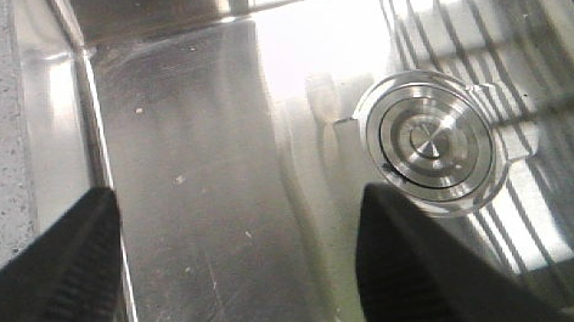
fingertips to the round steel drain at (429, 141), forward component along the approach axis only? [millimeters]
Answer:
Something like 364 millimeters.
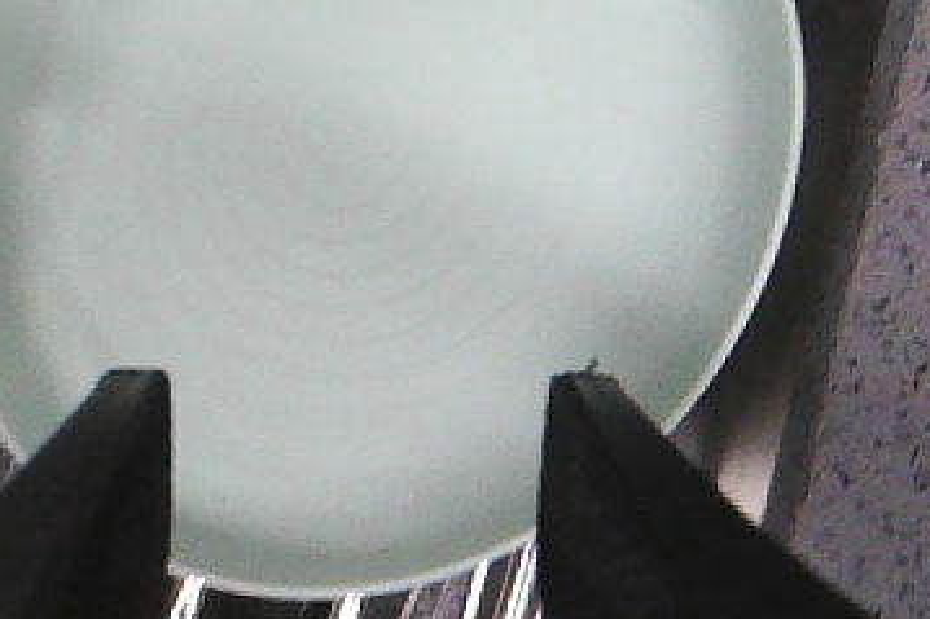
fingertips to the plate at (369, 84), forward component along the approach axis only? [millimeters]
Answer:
Something like 153 millimeters.
